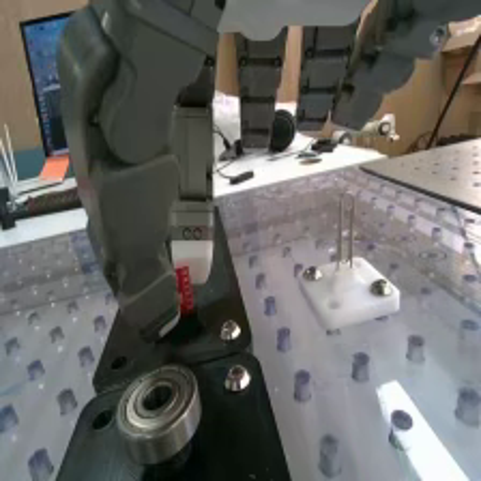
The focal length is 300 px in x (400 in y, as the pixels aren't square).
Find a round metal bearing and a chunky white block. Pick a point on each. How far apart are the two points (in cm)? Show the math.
Round metal bearing: at (159, 413), depth ≈ 8.3 cm
Chunky white block: at (342, 297), depth ≈ 14.4 cm
Difference across the image ≈ 7.4 cm
Depth difference = 14.4 - 8.3 = 6.1 cm
Distance = √(difference across the image² + depth difference²) = √(7.4² + 6.1²) = 9.6 cm
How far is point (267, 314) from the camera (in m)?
0.155
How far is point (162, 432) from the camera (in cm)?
7.8
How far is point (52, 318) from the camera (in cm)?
18.7
